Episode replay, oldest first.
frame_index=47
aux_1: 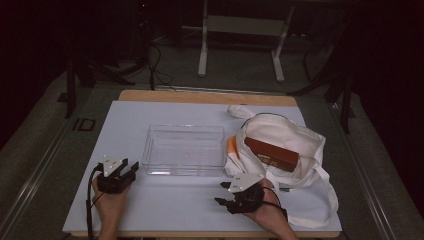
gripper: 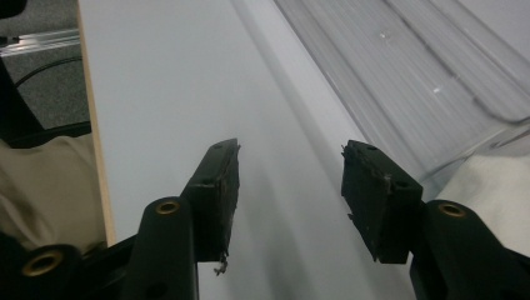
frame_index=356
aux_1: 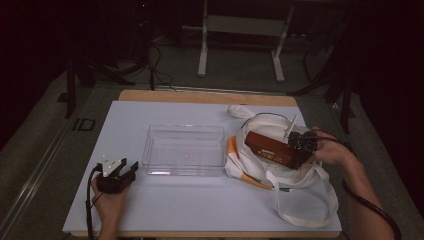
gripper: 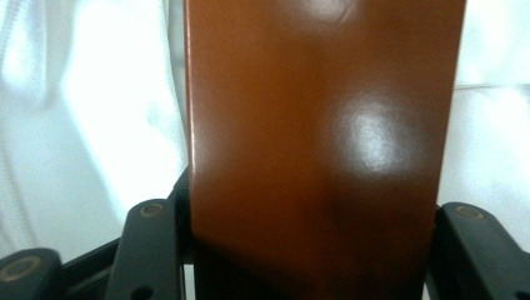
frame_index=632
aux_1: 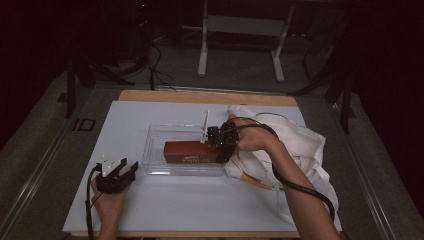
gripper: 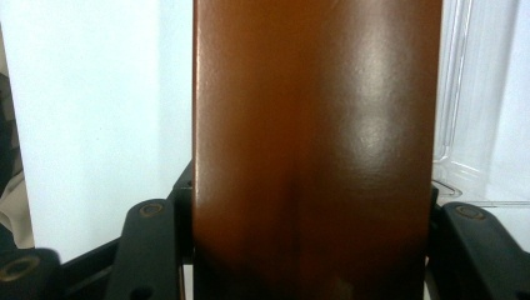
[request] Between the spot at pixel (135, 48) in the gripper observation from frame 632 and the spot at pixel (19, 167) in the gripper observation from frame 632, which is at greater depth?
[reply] spot at pixel (19, 167) in the gripper observation from frame 632
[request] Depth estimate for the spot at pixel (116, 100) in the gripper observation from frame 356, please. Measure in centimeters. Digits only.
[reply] 11.5
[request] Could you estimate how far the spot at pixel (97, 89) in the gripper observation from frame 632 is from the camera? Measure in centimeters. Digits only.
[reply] 19.4
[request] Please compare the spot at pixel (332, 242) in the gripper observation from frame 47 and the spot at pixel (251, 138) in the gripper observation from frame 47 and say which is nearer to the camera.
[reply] spot at pixel (332, 242) in the gripper observation from frame 47
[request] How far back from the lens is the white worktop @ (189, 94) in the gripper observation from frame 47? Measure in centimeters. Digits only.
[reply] 20.2
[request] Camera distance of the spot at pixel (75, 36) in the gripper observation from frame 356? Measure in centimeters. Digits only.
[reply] 10.6
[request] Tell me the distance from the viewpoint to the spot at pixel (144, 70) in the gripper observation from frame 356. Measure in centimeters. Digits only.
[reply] 11.5
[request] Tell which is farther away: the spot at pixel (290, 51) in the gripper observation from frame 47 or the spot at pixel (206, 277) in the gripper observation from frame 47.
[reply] spot at pixel (290, 51) in the gripper observation from frame 47
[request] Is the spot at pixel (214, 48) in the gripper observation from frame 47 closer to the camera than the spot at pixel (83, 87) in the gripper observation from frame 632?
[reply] No.
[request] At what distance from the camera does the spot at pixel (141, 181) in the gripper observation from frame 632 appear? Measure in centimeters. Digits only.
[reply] 20.7
